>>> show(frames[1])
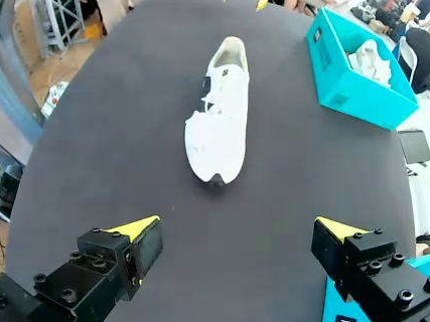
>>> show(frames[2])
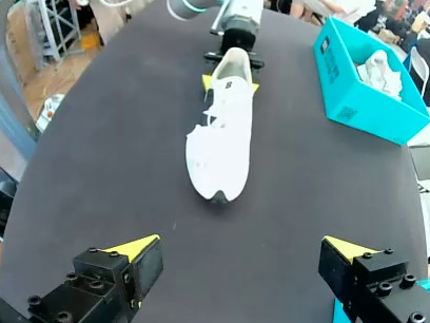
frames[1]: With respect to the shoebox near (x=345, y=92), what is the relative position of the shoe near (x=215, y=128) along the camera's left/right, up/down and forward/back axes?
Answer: 302 mm left, 104 mm down and 133 mm back.
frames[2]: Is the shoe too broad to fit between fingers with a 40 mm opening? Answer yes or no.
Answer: Yes.
